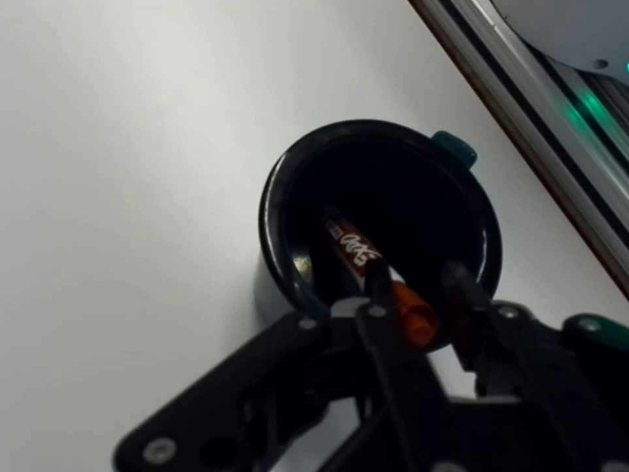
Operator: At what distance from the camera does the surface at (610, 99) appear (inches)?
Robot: 12.7 in
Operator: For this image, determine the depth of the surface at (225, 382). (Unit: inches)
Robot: 3.9 in
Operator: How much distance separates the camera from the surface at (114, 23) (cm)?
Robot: 31.8 cm
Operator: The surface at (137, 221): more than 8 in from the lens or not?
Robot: Yes
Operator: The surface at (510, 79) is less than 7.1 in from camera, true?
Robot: No
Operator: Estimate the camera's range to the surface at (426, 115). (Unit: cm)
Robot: 33.5 cm
